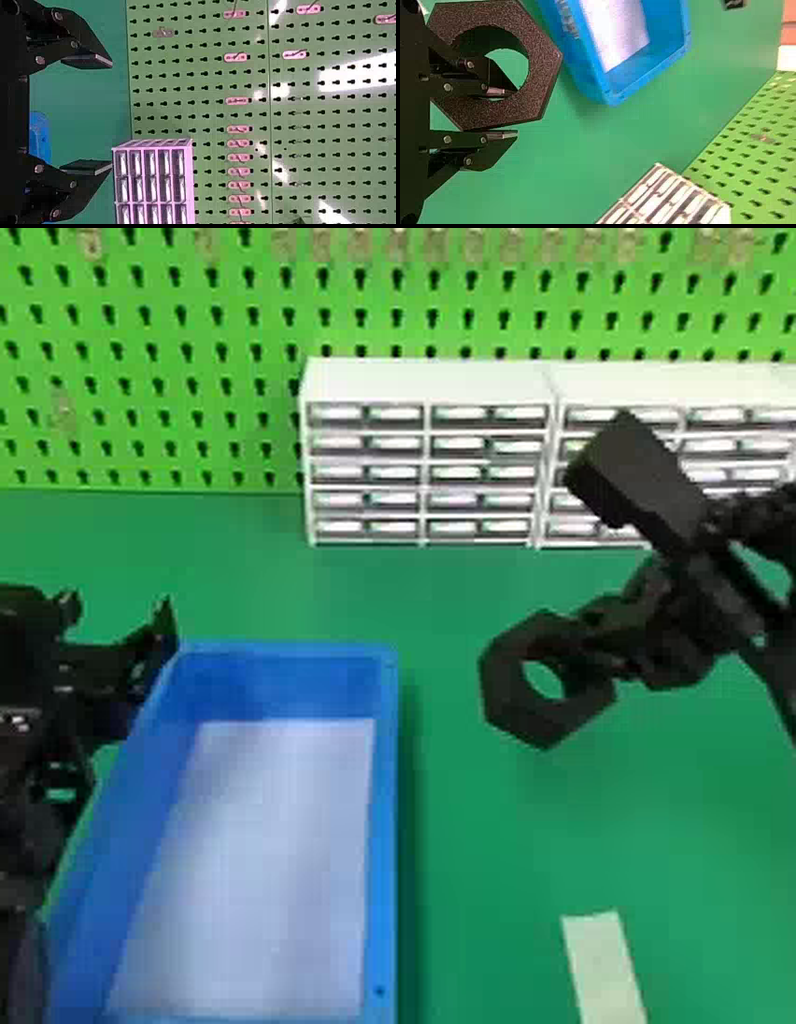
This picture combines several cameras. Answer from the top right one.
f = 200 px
From the lens, the spot at pixel column 706, row 92 is about 69 centimetres away.
The camera's distance to the spot at pixel column 692, row 141 comes out to 73 centimetres.
Measured from the camera, the spot at pixel column 657, row 136 is 61 centimetres away.
The spot at pixel column 692, row 141 lies at a distance from the spot at pixel column 786, row 97 of about 48 centimetres.
In camera coordinates, the spot at pixel column 524, row 150 has a depth of 40 centimetres.
Of the spot at pixel column 597, row 183 and the spot at pixel column 786, row 97, the one with the larger depth is the spot at pixel column 786, row 97.
